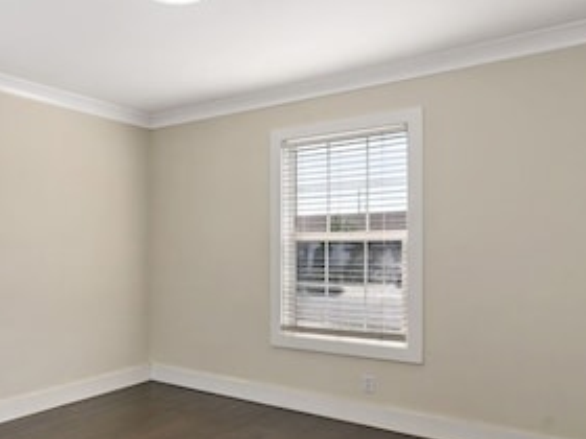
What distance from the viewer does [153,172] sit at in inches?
213

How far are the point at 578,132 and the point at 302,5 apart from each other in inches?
71.9

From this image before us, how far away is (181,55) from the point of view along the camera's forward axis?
12.4ft

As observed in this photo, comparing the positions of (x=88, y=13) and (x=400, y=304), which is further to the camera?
(x=400, y=304)

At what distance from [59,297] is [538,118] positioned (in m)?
3.53

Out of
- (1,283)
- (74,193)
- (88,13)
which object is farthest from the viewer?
(74,193)

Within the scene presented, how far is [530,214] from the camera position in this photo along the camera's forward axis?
157 inches

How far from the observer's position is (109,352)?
4.86m

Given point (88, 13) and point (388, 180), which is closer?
point (88, 13)

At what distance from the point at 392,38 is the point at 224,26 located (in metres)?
1.07

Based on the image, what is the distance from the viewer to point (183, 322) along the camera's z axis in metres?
5.20

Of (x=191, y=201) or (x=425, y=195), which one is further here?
(x=191, y=201)

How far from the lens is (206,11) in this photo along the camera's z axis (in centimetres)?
314

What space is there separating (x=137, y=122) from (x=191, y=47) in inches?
70.1

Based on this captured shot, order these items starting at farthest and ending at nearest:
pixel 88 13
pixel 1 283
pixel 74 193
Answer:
pixel 74 193 > pixel 1 283 > pixel 88 13

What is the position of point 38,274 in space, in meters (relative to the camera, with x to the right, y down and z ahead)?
(-1.98, 0.43, 4.16)

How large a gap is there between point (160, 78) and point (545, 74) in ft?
8.06

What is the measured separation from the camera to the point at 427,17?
11.6 feet

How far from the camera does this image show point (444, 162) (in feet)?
13.9

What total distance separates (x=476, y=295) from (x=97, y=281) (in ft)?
9.45

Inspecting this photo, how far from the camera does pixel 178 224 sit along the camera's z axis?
5.25m

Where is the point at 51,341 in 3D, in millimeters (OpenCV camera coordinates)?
(-1927, 981, 4263)

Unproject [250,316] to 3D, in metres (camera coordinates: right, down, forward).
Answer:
(-0.40, 0.83, 4.91)
